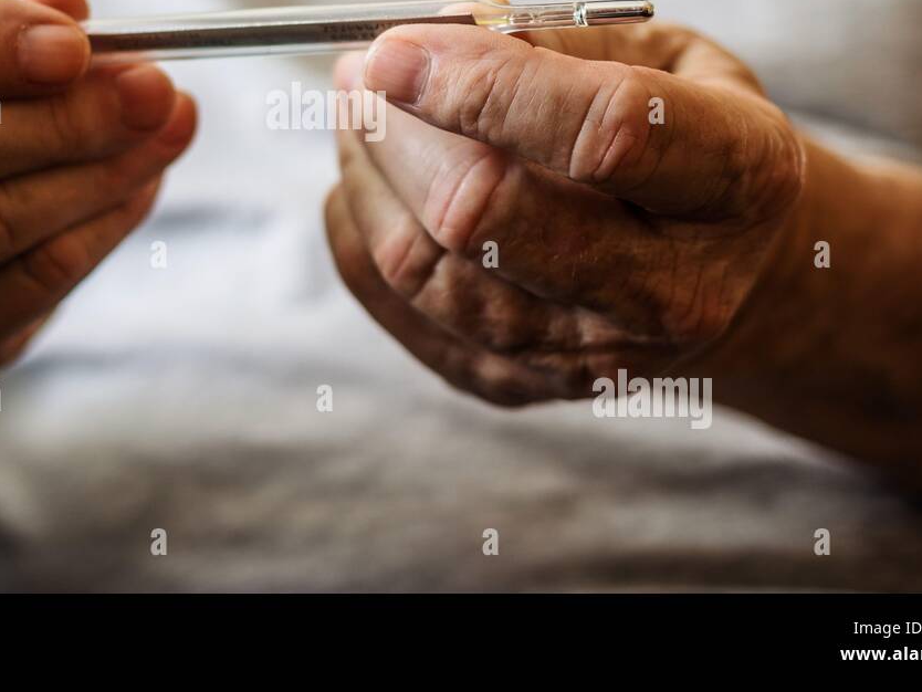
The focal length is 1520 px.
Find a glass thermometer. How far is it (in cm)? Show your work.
Position in the image: (334, 23)
Edge pixels: (92, 41), (652, 7)
Apparent size = √((652 - 92)² + (41 - 7)²) = 561 px
Real size ≈ 10.8 cm
Distance from the camera = focal length · real size / apparent size = 1520 · 10.8 / 561 = 29.3 cm
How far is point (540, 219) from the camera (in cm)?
28.2
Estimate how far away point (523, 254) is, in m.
0.284
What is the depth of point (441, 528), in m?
0.398
